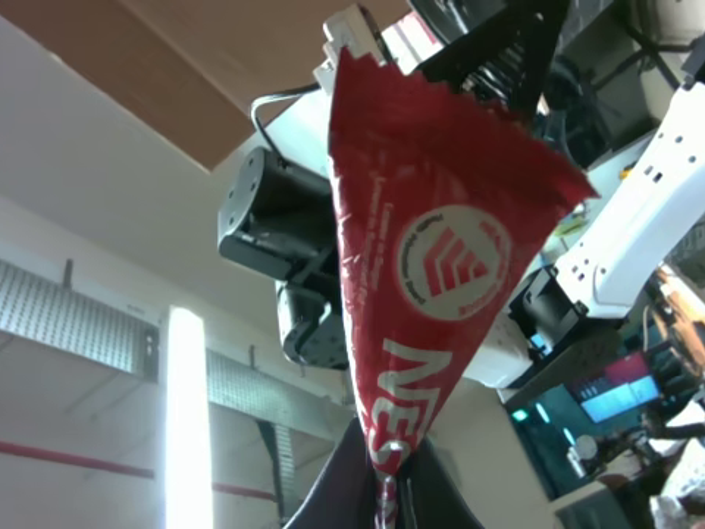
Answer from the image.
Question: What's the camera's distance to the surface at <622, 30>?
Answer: 91.0 in

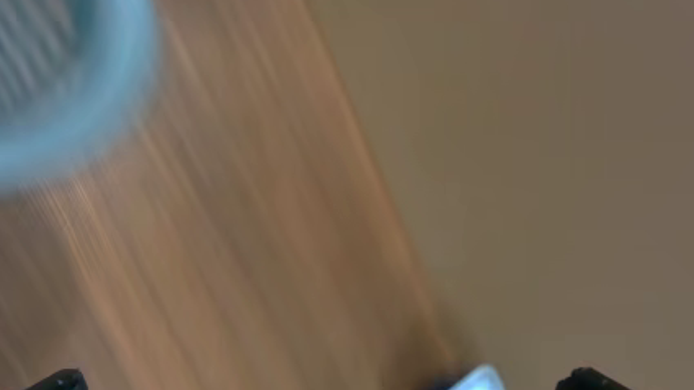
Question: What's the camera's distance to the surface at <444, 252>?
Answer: 26.8 in

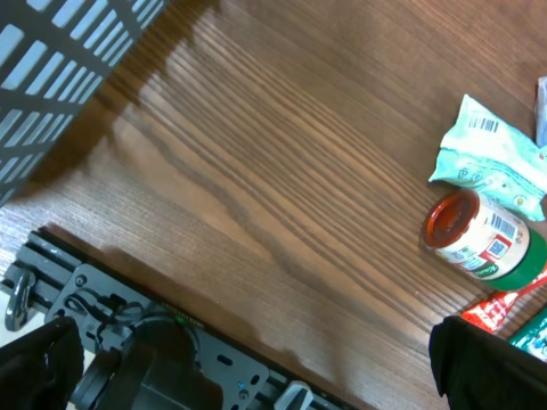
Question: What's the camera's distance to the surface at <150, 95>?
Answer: 13.0 in

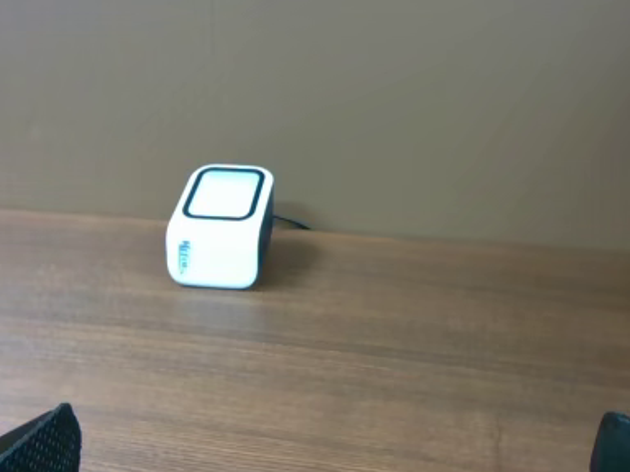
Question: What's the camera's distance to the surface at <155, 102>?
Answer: 24.2 in

